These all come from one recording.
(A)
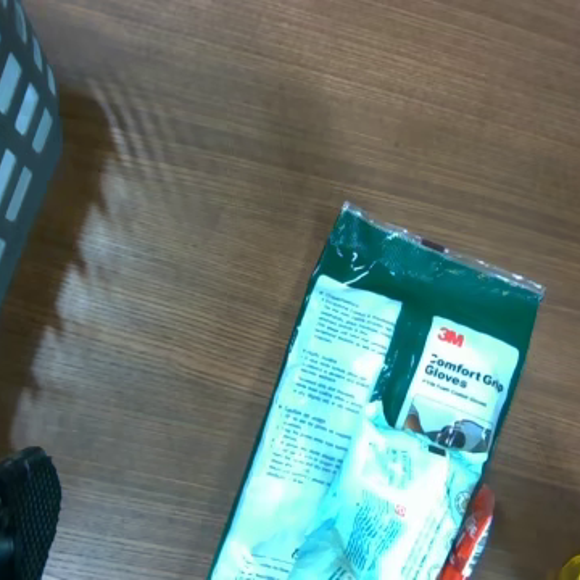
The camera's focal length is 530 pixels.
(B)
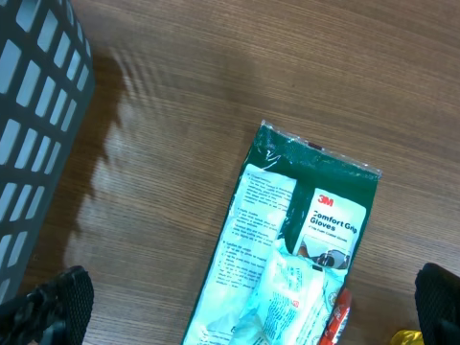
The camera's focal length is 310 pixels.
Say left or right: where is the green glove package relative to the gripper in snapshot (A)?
right
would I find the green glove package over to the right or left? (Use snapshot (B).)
right
